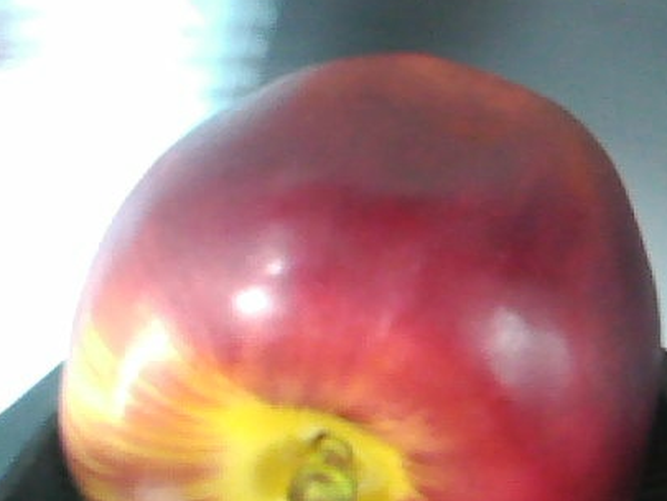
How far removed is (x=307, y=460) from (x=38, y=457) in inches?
1.08

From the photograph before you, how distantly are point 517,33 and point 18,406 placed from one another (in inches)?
13.68

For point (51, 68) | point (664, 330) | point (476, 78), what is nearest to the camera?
point (476, 78)

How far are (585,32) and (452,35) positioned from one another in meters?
0.065

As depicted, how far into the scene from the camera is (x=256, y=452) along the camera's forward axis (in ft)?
0.291

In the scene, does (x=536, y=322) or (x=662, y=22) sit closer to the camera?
(x=536, y=322)

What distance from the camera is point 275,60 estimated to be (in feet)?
1.332

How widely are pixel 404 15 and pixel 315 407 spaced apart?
0.343 metres

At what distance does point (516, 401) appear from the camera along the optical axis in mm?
84

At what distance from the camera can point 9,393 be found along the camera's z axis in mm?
391

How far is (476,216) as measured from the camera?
8.7cm

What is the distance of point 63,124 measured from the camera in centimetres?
34.4

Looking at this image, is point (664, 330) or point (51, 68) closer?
point (51, 68)

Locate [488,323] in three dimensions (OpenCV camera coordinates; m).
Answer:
(0.016, 0.007, 0.084)

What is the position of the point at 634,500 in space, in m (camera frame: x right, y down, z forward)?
(0.034, 0.028, 0.094)

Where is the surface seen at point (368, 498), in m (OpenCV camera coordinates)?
(0.004, 0.026, 0.089)

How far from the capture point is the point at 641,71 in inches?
15.29

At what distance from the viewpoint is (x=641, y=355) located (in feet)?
0.294

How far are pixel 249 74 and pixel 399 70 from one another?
0.309 m

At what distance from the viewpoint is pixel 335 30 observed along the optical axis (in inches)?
15.89

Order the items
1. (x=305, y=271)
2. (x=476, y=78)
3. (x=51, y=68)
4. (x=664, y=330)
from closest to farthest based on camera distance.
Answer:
(x=305, y=271)
(x=476, y=78)
(x=51, y=68)
(x=664, y=330)
